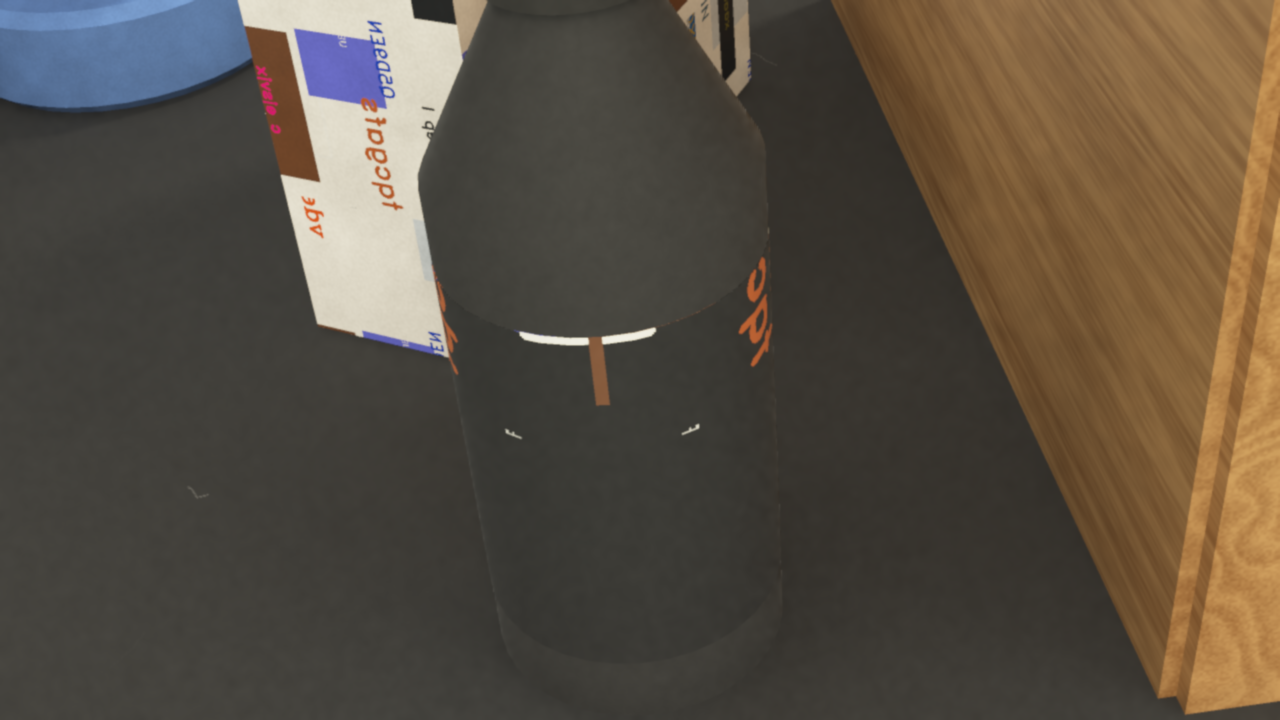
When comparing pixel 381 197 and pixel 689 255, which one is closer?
pixel 689 255

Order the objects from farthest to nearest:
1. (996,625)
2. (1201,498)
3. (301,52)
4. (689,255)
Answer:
(301,52) > (996,625) > (1201,498) > (689,255)

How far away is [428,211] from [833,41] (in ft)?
0.953

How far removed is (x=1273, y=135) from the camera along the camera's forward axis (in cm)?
24.3

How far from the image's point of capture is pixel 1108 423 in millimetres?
325

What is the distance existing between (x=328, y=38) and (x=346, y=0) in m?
0.012

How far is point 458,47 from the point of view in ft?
1.172

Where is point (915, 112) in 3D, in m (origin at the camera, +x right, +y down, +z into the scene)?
(0.075, -0.067, 0.456)

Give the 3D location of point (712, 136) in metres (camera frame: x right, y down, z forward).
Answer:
(0.011, -0.035, 0.265)

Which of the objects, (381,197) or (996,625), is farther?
(381,197)

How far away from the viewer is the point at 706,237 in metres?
0.264

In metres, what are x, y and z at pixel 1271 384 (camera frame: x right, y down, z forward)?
(0.100, 0.004, 0.266)

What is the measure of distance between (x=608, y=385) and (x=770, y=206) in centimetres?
19.9

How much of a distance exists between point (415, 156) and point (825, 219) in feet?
0.412

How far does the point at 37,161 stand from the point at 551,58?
0.313 m

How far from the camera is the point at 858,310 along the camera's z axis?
421 millimetres

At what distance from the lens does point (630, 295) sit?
0.864 ft

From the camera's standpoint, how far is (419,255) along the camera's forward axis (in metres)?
0.401

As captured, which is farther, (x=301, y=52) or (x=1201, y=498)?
(x=301, y=52)

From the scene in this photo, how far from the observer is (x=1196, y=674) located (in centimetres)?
30.7

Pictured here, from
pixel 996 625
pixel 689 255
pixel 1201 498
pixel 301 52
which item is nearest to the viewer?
pixel 689 255

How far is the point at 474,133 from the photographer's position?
0.861ft

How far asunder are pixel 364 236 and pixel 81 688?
12.5 centimetres
